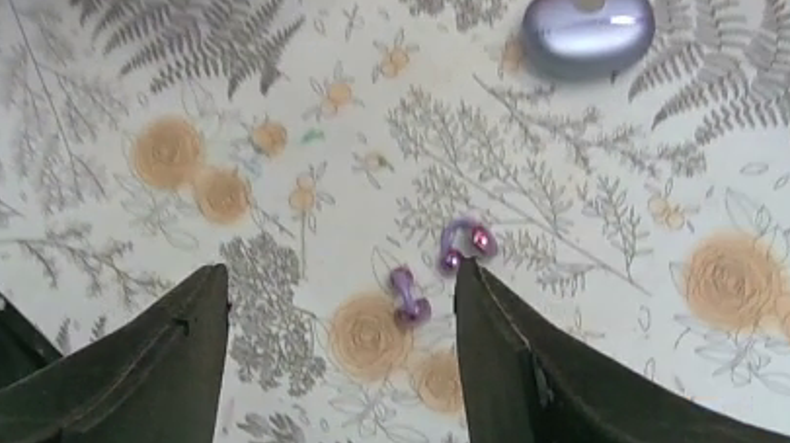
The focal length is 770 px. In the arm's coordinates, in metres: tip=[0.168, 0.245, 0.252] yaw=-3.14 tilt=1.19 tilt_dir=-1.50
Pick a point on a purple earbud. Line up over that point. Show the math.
Purple earbud: pixel (414, 309)
Spot straight below the gripper: (426, 371)
Error right in the image ~ -0.003 m
Error up in the image ~ 0.027 m
Image right, in the arm's axes = (cos(yaw), sin(yaw)) = (cos(-3.14), sin(-3.14)) = (-1.000, -0.002)
Image up, in the arm's axes = (-sin(yaw), cos(yaw)) = (0.002, -1.000)
Move = error right * image right + error up * image up = -0.003 * (-1.000, -0.002) + 0.027 * (0.002, -1.000) = (0.003, -0.027) m
New position = tip + move = (0.168, 0.245) + (0.003, -0.027) = (0.171, 0.218) m
Length of the move = sqrt(0.003**2 + (-0.027)**2) = 0.027 m
Lined up already (within 0.02 m)? 0.027 >= 0.02, so no
